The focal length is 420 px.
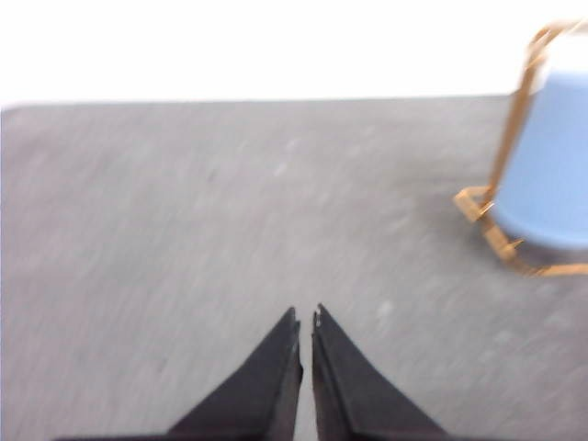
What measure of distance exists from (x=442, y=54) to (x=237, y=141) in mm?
378

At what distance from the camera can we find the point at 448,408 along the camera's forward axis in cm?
23.5

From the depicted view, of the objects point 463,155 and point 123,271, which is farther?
point 463,155

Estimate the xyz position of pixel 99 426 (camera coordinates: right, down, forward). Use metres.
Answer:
(-0.110, 0.110, 0.223)

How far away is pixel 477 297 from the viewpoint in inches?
12.17

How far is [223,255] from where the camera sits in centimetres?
34.5

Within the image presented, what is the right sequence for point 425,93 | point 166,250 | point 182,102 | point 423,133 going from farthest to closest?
1. point 425,93
2. point 182,102
3. point 423,133
4. point 166,250

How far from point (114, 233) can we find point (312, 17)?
0.451 m

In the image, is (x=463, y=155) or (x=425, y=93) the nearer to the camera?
(x=463, y=155)

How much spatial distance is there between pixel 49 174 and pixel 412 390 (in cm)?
43.0

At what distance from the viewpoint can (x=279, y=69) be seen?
2.201 feet

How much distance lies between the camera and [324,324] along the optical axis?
0.115 meters

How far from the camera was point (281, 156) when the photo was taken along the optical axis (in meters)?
0.505

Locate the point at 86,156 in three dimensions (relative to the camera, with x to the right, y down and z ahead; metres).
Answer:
(-0.258, -0.075, 0.495)

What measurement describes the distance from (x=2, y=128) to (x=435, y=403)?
2.081ft

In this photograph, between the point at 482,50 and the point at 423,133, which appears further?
the point at 482,50

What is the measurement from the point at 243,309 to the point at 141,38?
1.690 ft

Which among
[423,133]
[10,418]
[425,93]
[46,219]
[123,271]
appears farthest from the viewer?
[425,93]

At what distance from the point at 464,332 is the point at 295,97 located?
1.691 ft

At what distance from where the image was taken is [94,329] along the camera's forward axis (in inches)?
10.98

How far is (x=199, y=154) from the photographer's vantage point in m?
0.504

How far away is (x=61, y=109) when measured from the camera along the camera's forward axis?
2.076 ft

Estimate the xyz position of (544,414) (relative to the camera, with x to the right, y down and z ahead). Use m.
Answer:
(0.132, 0.108, 0.232)
